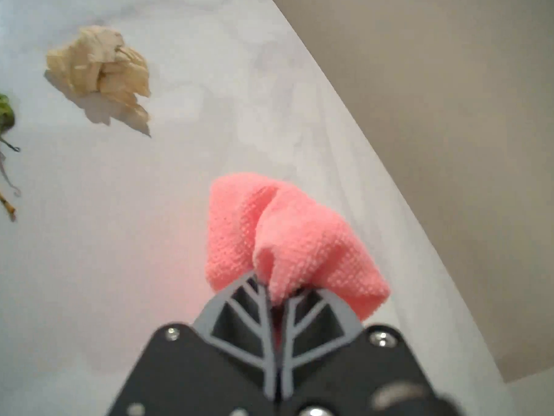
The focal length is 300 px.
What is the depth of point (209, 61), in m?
0.332
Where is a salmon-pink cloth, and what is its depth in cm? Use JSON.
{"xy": [289, 239], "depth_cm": 10.3}
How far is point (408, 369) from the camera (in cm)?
6.2
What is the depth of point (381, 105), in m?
0.800
